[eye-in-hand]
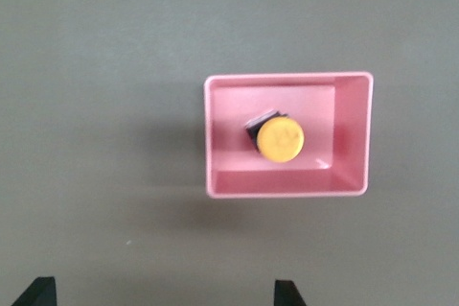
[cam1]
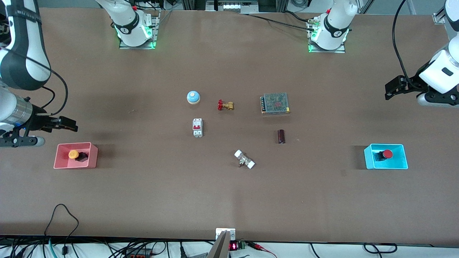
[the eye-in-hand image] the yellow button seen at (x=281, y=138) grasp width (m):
0.040
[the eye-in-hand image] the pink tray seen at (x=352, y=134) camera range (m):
0.353
